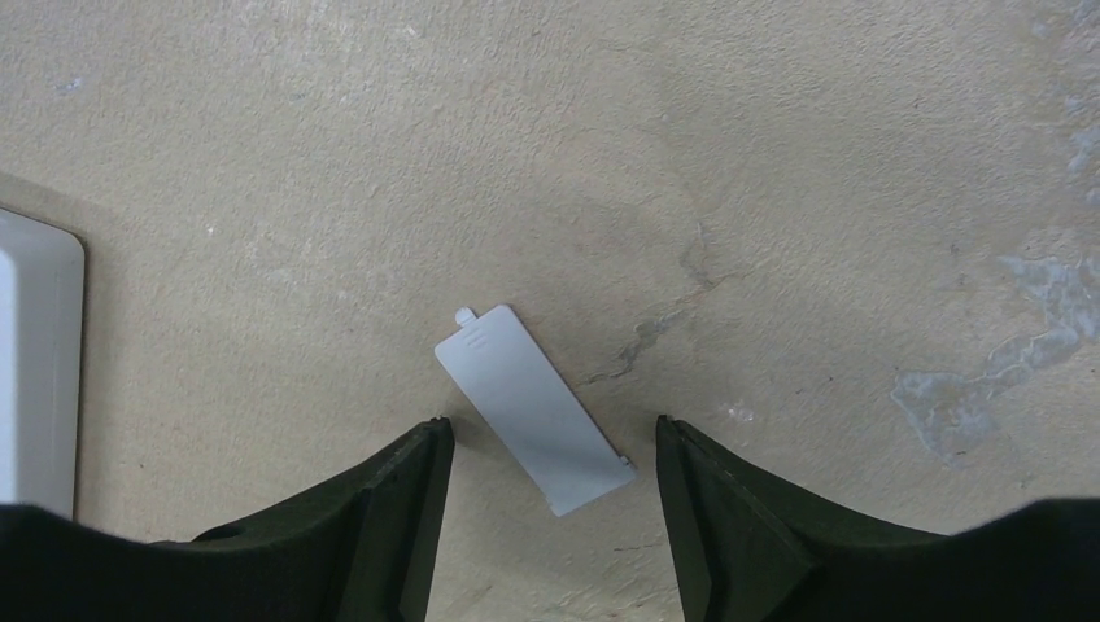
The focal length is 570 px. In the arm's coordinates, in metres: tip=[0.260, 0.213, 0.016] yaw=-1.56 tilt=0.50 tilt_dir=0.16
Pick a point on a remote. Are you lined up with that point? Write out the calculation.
Remote: pixel (36, 371)
Spot straight below the gripper: (554, 410)
Gap right in the picture ≈ -0.131 m
Gap up in the picture ≈ 0.014 m
Picture right, in the arm's axes = (cos(yaw), sin(yaw)) = (cos(-1.56), sin(-1.56)) = (0.011, -1.000)
Picture up, in the arm's axes = (-sin(yaw), cos(yaw)) = (1.000, 0.011)
Move = gap right · picture right + gap up · picture up = -0.131 · (0.011, -1.000) + 0.014 · (1.000, 0.011) = (0.013, 0.131) m
New position = tip + move = (0.260, 0.213) + (0.013, 0.131) = (0.273, 0.344) m
Length of the move = √(0.013² + 0.131²) = 0.132 m
Lined up (within 0.02 m)? 0.132 ≥ 0.02, so no
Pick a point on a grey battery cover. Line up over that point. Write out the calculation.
Grey battery cover: pixel (531, 406)
Spot straight below the gripper: (554, 410)
Gap right in the picture ≈ -0.007 m
Gap up in the picture ≈ 0.001 m
Picture right, in the arm's axes = (cos(yaw), sin(yaw)) = (cos(-1.56), sin(-1.56)) = (0.011, -1.000)
Picture up, in the arm's axes = (-sin(yaw), cos(yaw)) = (1.000, 0.011)
Move = gap right · picture right + gap up · picture up = -0.007 · (0.011, -1.000) + 0.001 · (1.000, 0.011) = (0.001, 0.007) m
New position = tip + move = (0.260, 0.213) + (0.001, 0.007) = (0.261, 0.220) m
Length of the move = √(0.001² + 0.007²) = 0.007 m
Lined up already (within 0.02 m)? 0.007 < 0.02, so yes
